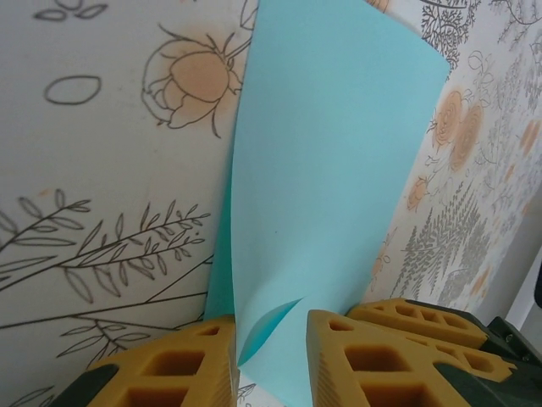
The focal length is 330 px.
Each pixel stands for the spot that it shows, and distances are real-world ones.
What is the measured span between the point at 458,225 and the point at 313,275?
18.5cm

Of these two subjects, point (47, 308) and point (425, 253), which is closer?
point (47, 308)

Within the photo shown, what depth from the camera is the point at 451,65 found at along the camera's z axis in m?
0.145

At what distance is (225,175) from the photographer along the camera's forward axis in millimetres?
80

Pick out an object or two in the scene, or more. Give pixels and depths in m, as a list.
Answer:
- paper (330, 170): 0.109 m

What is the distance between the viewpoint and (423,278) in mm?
239

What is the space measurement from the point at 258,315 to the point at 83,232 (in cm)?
6.7

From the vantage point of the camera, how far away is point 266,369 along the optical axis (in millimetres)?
127

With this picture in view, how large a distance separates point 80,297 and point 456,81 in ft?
0.567

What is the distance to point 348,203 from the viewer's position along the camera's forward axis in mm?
125

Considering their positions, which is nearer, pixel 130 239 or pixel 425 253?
pixel 130 239

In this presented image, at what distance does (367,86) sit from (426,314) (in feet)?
0.399

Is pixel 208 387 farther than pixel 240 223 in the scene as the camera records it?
No

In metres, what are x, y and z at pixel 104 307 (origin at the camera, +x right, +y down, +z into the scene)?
(-0.035, 0.022, 0.070)

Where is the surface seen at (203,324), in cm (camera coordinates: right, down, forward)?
(-1.6, 3.0, 8.3)

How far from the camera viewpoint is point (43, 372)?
6.6cm

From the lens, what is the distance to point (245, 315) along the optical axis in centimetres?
10.5

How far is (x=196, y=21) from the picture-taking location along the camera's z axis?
6.2cm
